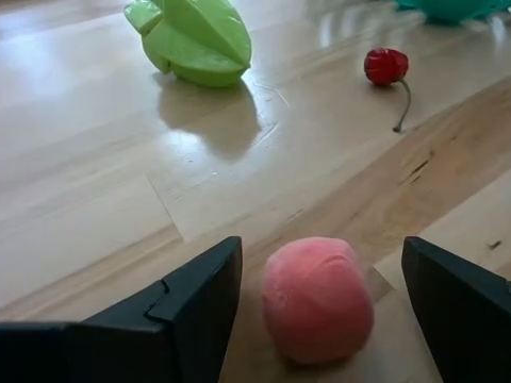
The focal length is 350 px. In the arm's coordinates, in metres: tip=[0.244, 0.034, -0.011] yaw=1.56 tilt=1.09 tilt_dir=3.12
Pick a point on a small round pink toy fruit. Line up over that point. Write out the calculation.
Small round pink toy fruit: at (317, 300)
Where the gripper would land: (328, 268)
Offset right in the picture ≈ -0.006 m
Offset up in the picture ≈ -0.024 m
Picture right, in the arm's axes = (cos(yaw), sin(yaw)) = (cos(1.56), sin(1.56)) = (0.011, 1.000)
Picture up, in the arm's axes = (-sin(yaw), cos(yaw)) = (-1.000, 0.011)
Move = offset right × picture right + offset up × picture up = -0.006 × (0.011, 1.000) + (-0.024) × (-1.000, 0.011) = (0.024, -0.006) m
Goal = tip + move = (0.244, 0.034) + (0.024, -0.006) = (0.268, 0.028) m
Distance to move = √(0.024² + (-0.006)²) = 0.025 m
Lined up before the move (within 0.02 m)? 0.025 ≥ 0.02, so no
